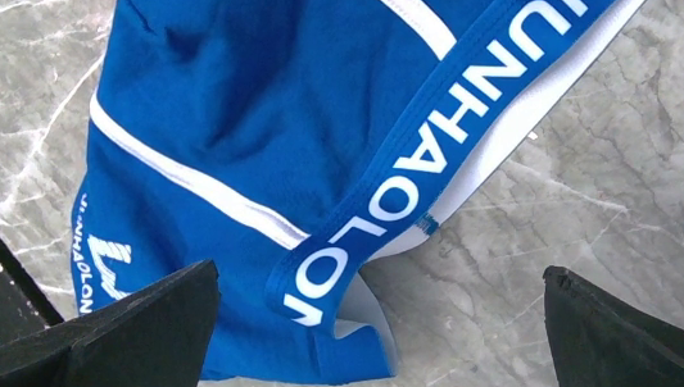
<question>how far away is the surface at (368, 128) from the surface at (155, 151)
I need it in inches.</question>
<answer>Straight line: 3.3 inches.</answer>
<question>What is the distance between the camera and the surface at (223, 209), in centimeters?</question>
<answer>Close to 23.1 centimeters.</answer>
